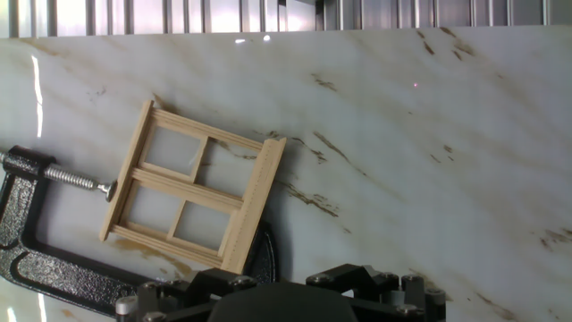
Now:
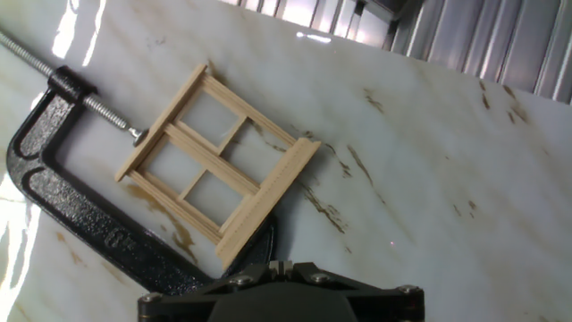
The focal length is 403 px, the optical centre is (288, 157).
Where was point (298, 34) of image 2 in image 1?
[232, 42]
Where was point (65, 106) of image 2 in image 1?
[29, 185]
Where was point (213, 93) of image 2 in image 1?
[167, 125]
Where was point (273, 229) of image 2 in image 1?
[268, 235]
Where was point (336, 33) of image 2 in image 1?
[267, 29]
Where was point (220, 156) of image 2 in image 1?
[194, 183]
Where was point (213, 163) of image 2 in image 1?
[190, 192]
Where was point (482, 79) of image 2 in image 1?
[418, 28]
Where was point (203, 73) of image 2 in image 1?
[151, 109]
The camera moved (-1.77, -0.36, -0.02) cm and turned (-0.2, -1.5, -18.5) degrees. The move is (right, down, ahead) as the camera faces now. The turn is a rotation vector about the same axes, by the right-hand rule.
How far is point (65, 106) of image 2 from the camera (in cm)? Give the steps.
In image 1: (29, 185)
Lens distortion: small
With the camera's turn undone = (29, 185) rotated by (0.2, 1.5, 18.5) degrees = (48, 103)
Parallax in x = 48 − 65 = -17 px
Pixels from centre = 48 − 288 = -240 px
Depth = (focal length × move right − pixels from centre × move ahead) / parallax = (403 × (-1.77) − (-240) × (-0.02)) / (-17) = (-713.31 − 4.8) / (-17) = -718.11 / (-17) = 42.2 cm
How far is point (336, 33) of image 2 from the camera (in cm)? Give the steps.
In image 1: (267, 29)
Lens distortion: small
With the camera's turn undone = (267, 29) rotated by (0.2, 1.5, 18.5) degrees = (319, 29)
Parallax in x = 319 − 336 = -17 px
Pixels from centre = 319 − 288 = 31 px
Depth = (focal length × move right − pixels from centre × move ahead) / parallax = (403 × (-1.77) − 31 × (-0.02)) / (-17) = (-713.31 − (-0.62)) / (-17) = -712.69 / (-17) = 41.9 cm
